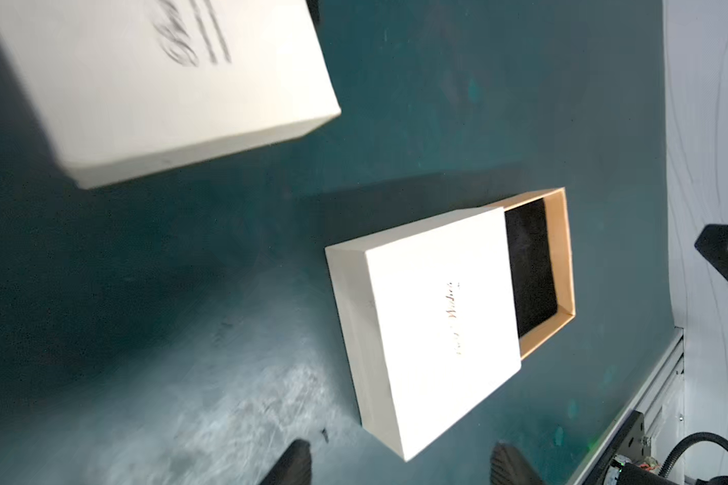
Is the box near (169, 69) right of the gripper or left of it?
left
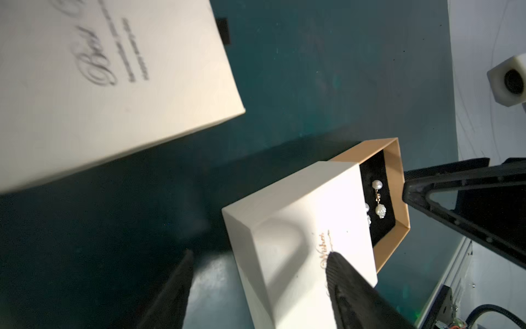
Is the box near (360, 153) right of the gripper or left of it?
right
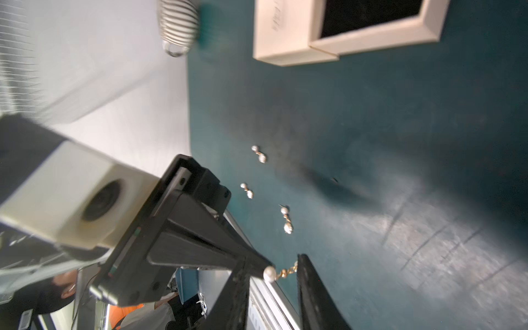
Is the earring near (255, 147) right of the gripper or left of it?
left
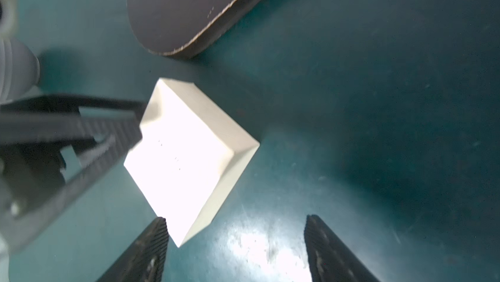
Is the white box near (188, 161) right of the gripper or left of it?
left
